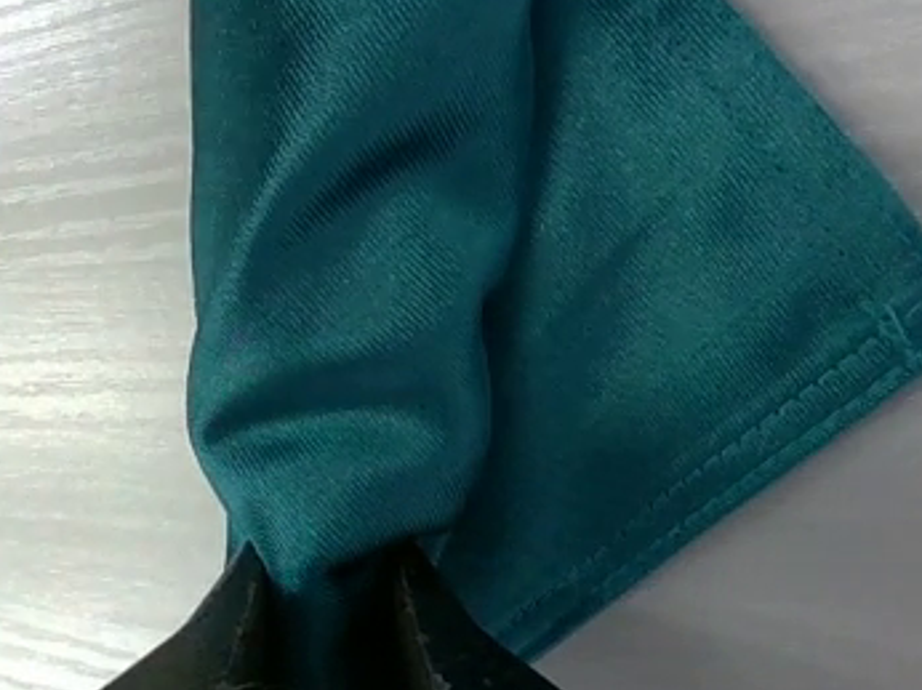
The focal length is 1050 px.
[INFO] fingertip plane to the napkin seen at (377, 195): 0.021 m
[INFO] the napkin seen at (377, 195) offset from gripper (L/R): Right: 0.006 m
